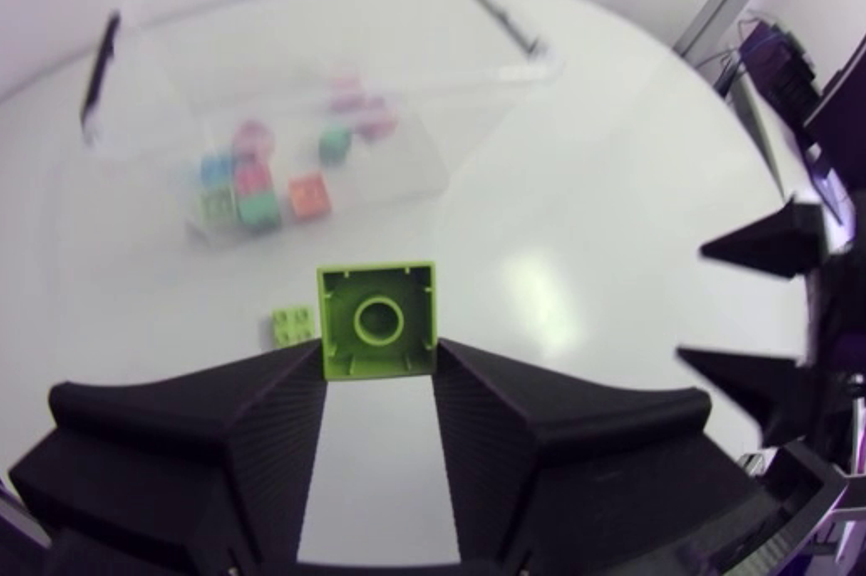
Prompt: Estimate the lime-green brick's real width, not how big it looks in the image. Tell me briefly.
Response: I'd say 3.2 centimeters.

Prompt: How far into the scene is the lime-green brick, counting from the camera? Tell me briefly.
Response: It's 10.8 centimeters away.

